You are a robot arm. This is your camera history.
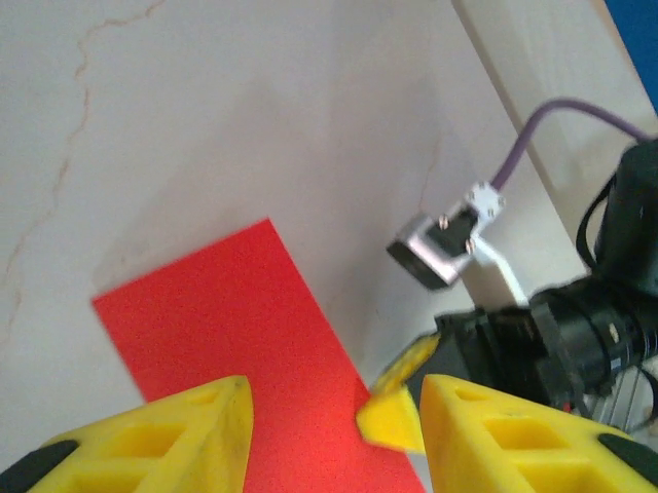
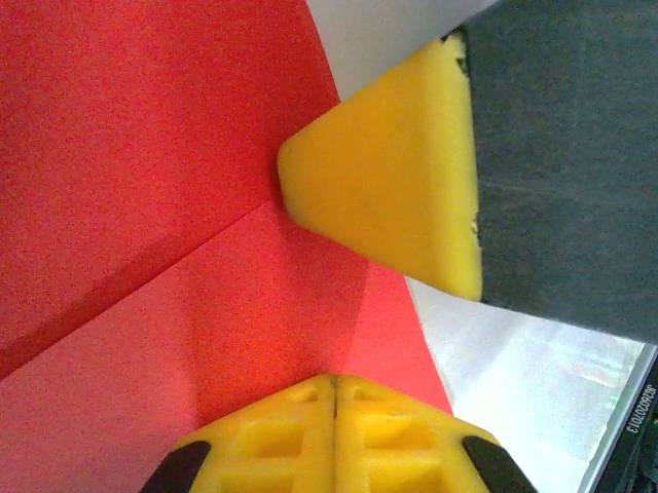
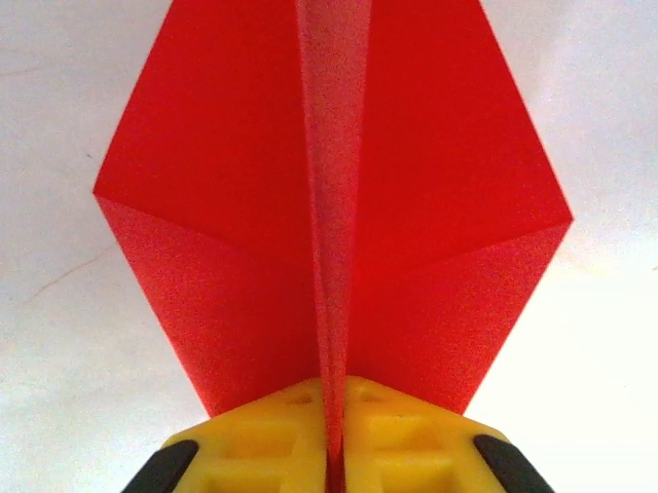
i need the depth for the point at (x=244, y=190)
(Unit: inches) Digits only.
2.8
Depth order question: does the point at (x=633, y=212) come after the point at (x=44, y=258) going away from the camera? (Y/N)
Y
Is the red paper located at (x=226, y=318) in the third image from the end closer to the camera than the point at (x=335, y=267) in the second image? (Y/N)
N
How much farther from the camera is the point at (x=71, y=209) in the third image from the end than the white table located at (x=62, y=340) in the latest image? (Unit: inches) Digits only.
3.5
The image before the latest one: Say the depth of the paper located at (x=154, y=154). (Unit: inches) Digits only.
2.5
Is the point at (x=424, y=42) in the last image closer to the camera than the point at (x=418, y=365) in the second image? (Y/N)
Y
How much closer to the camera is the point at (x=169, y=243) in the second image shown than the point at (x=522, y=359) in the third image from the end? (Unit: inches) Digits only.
4.9
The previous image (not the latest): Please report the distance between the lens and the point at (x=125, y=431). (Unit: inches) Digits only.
2.6
